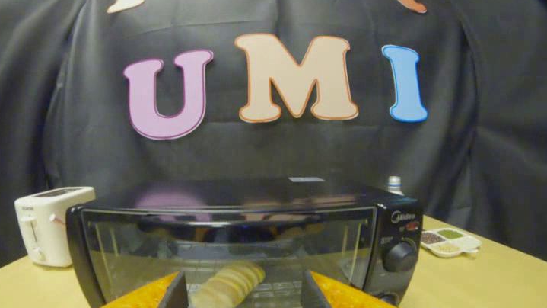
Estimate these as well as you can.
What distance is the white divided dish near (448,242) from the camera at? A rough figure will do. about 0.44 m
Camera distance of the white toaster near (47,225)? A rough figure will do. about 0.29 m
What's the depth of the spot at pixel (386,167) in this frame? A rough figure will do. about 0.73 m
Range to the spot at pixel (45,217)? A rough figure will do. about 0.29 m
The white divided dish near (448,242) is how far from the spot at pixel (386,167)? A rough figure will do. about 0.34 m
